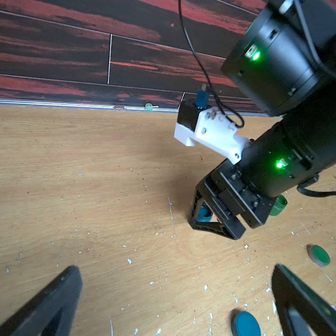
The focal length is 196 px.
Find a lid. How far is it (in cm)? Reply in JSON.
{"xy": [245, 323], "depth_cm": 23.9}
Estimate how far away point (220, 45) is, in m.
0.525
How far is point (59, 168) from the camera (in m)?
0.332
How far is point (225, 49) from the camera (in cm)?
54.0
